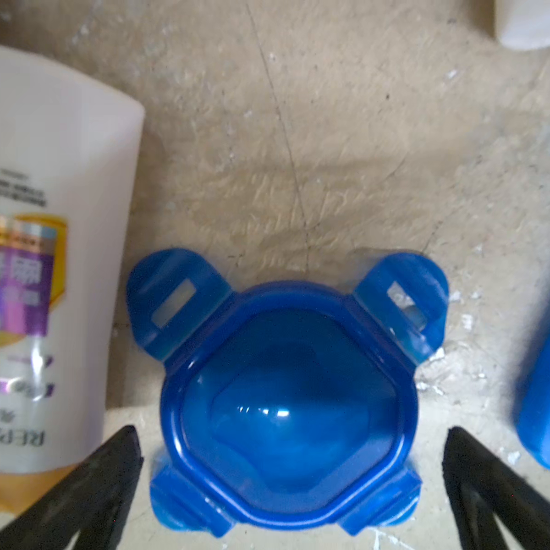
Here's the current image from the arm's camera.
Q1. How far must the end effector move forward until its tips are level with the lid at 288,405, in cm?
A1. 1.2 cm

Q2. You're looking through the wrist camera. How would you move to aim straight at the lid at 288,405, in cm?
A2. 0.1 cm left / 0.3 cm up

